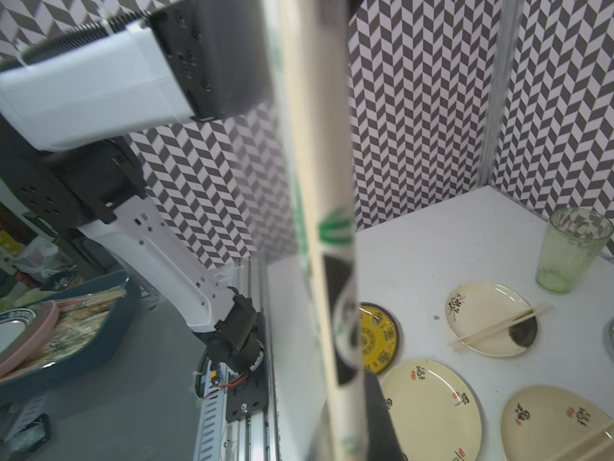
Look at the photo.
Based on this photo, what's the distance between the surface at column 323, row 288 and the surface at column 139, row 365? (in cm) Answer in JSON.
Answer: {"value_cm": 67.6}
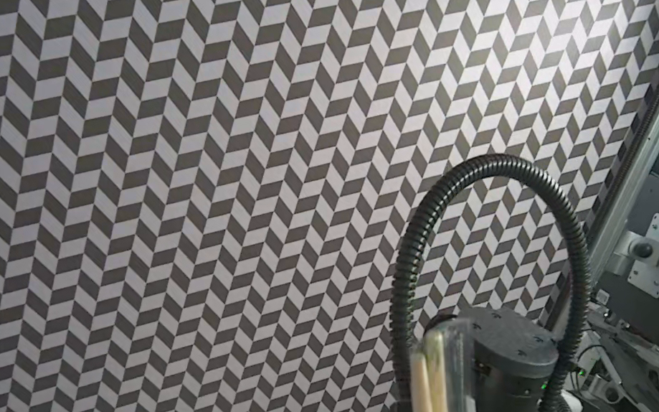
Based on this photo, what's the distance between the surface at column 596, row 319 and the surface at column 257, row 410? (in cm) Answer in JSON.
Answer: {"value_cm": 56.6}
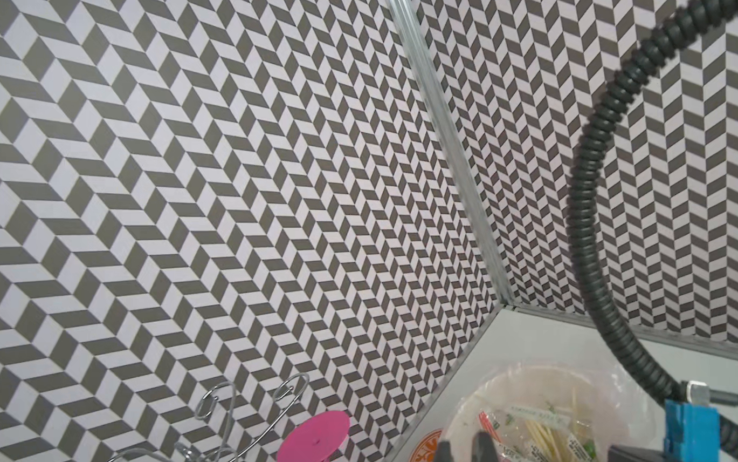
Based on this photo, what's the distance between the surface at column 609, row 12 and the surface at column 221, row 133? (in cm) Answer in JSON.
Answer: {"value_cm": 50.4}
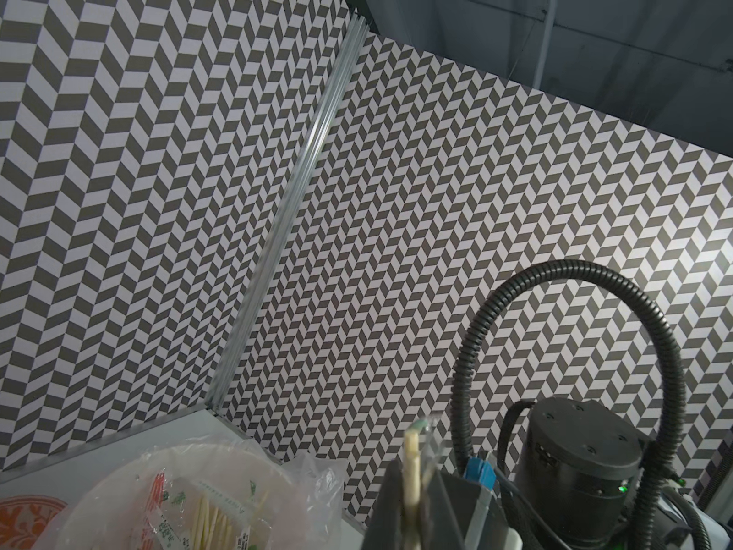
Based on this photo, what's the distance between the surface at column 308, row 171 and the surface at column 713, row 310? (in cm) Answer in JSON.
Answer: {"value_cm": 78.7}
